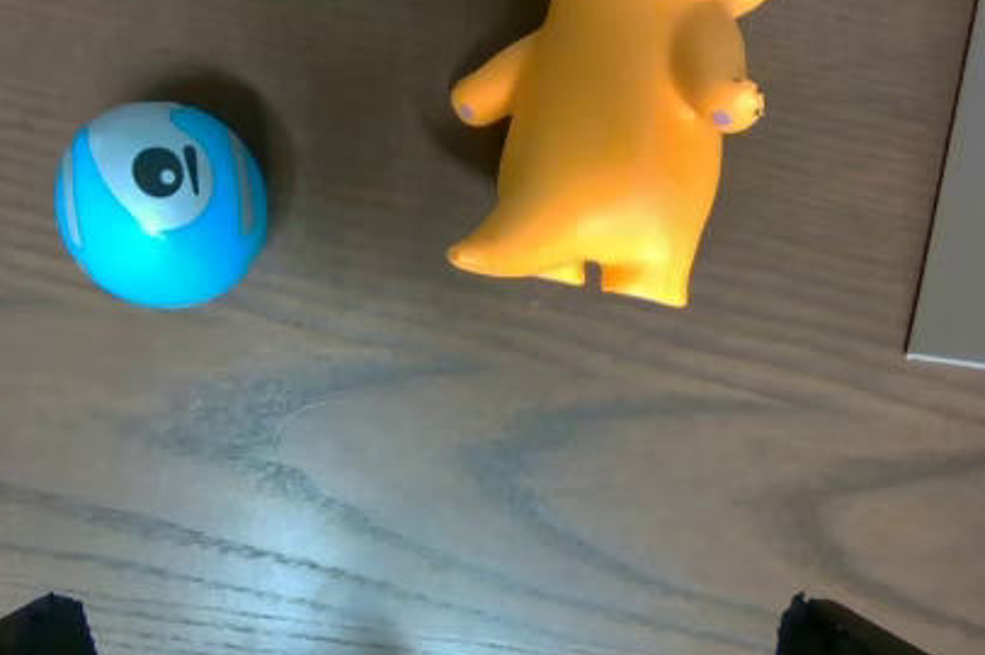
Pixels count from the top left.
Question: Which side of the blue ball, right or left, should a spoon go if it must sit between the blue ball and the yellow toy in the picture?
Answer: right

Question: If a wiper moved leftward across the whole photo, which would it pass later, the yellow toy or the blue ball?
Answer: the blue ball

